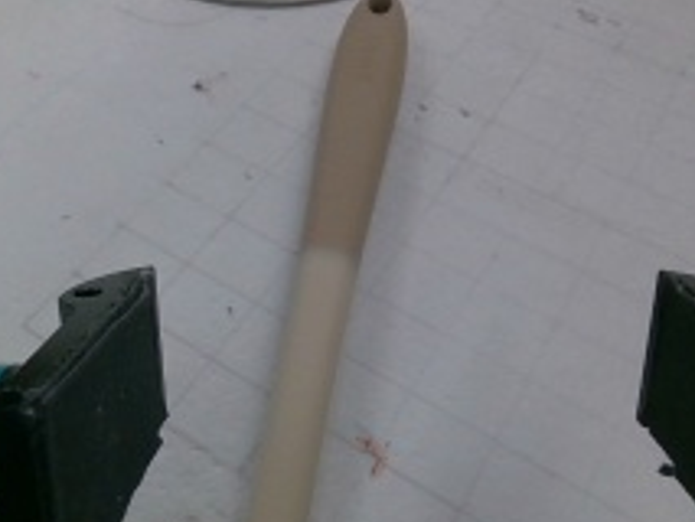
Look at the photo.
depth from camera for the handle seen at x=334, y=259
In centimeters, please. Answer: approx. 19.7 cm
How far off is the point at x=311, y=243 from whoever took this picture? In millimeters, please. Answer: approx. 200 mm
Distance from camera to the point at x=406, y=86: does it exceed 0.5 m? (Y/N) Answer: N
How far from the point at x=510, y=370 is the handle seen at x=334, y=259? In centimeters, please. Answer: approx. 5.6 cm
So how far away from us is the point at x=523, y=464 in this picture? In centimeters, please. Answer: approx. 16.9 cm
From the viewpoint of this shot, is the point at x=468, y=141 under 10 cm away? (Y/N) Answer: N
